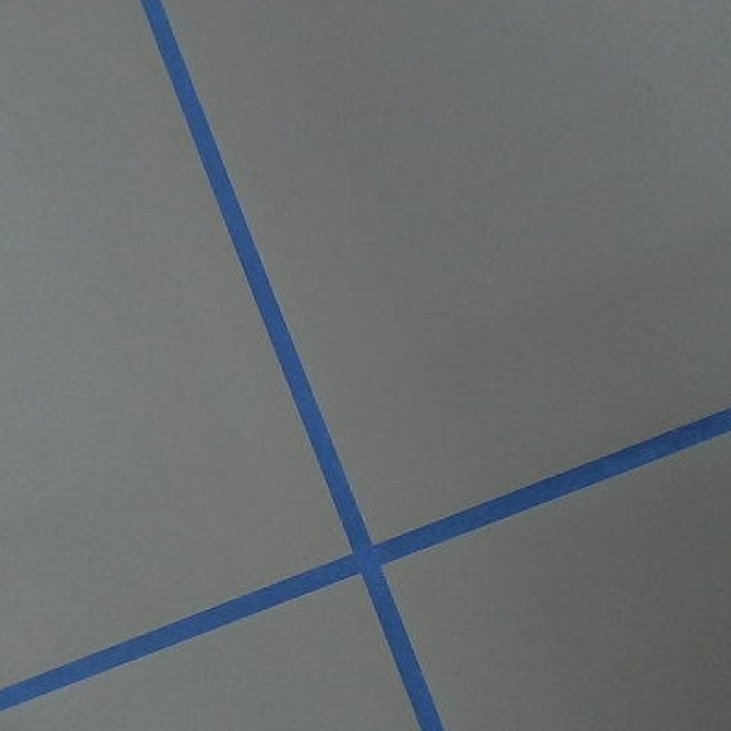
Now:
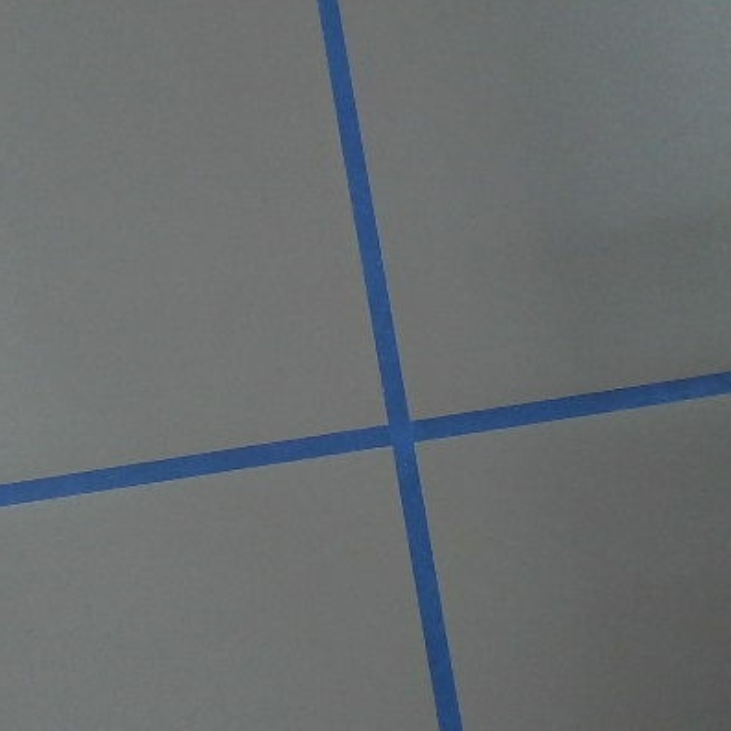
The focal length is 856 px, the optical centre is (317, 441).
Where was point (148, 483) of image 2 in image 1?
[146, 655]
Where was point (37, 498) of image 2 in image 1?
[52, 688]
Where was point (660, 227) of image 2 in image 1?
[574, 300]
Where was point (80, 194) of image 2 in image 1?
[25, 397]
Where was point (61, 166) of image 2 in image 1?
[3, 375]
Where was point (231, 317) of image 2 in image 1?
[186, 483]
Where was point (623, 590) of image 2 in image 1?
[610, 668]
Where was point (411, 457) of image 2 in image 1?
[381, 581]
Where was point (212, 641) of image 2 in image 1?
out of view
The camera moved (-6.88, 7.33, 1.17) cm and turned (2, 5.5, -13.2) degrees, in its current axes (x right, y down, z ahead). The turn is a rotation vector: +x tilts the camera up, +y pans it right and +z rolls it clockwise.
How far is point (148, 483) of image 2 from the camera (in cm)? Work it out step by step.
Match in image 1: (146, 655)
Lens distortion: small
Without the rotation = (146, 655) rotated by (-2, -5.5, 13.2) degrees = (7, 637)
Shift in y = 637 - 483 = 154 px
Pixels from centre = 637 - 441 = 196 px
Depth = (focal length * move down - pixels from centre * move ahead) / shift = (856 * 7.33 - 196 * 1.17) / 154 = (6274.48 - 229.32) / 154 = 6045.16 / 154 = 39.3 cm
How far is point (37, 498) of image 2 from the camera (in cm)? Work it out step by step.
Match in image 1: (52, 688)
Lens distortion: small
Without the rotation = (52, 688) rotated by (-2, -5.5, 13.2) degrees = (-100, 650)
Shift in y = 650 - 498 = 152 px
Pixels from centre = 650 - 441 = 209 px
Depth = (focal length * move down - pixels from centre * move ahead) / shift = (856 * 7.33 - 209 * 1.17) / 152 = (6274.48 - 244.53) / 152 = 6029.95 / 152 = 39.7 cm
